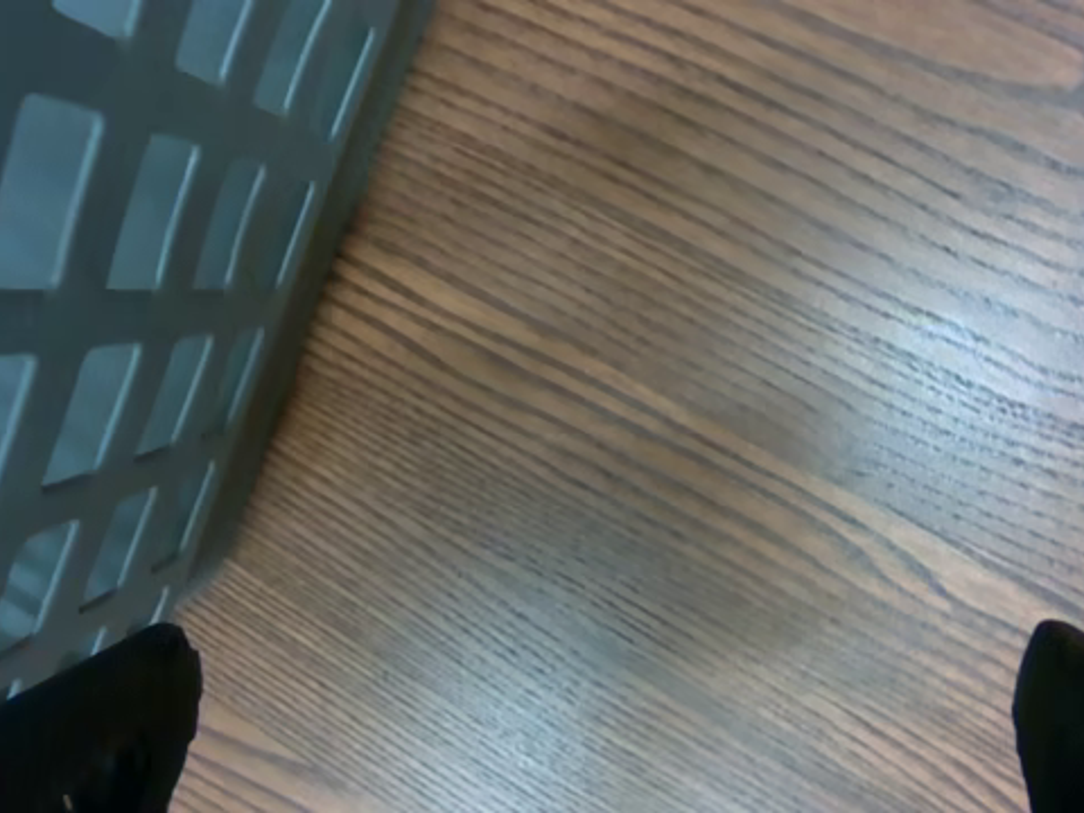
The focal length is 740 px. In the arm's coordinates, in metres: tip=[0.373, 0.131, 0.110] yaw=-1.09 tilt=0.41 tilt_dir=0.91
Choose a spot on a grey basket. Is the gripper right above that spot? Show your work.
Grey basket: pixel (120, 143)
Going straight down, the gripper lands at: (655, 492)
Gap right in the image ≈ -0.071 m
Gap up in the image ≈ 0.071 m
Image right, in the arm's axes = (cos(yaw), sin(yaw)) = (cos(-1.09), sin(-1.09)) = (0.462, -0.887)
Image up, in the arm's axes = (-sin(yaw), cos(yaw)) = (0.887, 0.462)
Move = gap right × image right + gap up × image up = -0.071 × (0.462, -0.887) + 0.071 × (0.887, 0.462) = (0.030, 0.096) m
Target = tip + move = (0.373, 0.131) + (0.030, 0.096) = (0.403, 0.227) m
Length of the move = √(0.030² + 0.096²) = 0.101 m
Lined up (within 0.02 m)? 0.101 ≥ 0.02, so no
